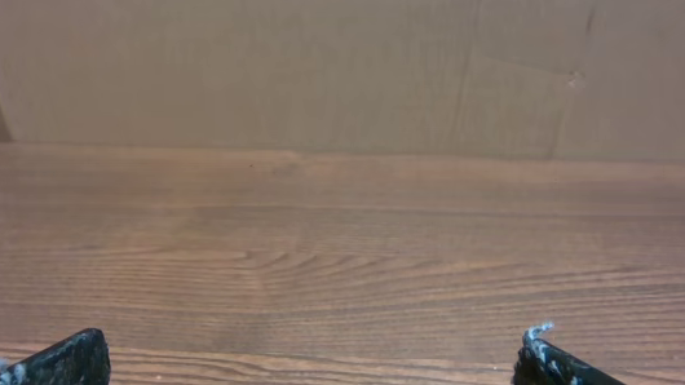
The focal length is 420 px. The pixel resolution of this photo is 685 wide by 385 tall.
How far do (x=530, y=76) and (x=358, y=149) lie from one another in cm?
25.1

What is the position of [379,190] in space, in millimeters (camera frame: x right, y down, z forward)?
(45, -2, 526)

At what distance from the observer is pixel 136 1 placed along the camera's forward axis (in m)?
0.539

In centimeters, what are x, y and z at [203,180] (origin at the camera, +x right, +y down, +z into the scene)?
(-18.0, -1.6, 53.5)

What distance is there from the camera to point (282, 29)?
1.822 ft

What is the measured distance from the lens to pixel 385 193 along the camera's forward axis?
1.704 feet

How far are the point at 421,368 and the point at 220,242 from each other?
0.229 m

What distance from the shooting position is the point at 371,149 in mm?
631

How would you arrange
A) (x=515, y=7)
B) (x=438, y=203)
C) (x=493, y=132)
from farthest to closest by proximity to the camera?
(x=493, y=132) → (x=515, y=7) → (x=438, y=203)

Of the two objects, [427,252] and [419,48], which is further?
[419,48]

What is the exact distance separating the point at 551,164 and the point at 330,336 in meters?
0.449

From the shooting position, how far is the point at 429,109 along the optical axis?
0.604 metres

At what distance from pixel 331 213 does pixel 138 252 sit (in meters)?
0.203

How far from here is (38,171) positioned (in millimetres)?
543

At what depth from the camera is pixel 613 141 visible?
2.044ft

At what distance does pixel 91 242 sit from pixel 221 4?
337mm

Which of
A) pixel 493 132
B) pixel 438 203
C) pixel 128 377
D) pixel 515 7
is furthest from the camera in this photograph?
pixel 493 132

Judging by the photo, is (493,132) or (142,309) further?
(493,132)

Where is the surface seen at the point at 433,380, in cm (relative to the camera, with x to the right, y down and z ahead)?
(6.2, 12.8, 28.5)

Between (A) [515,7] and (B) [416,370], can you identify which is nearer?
(B) [416,370]

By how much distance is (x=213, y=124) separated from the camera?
614 millimetres

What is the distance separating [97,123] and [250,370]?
504 millimetres

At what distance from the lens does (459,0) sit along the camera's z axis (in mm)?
541
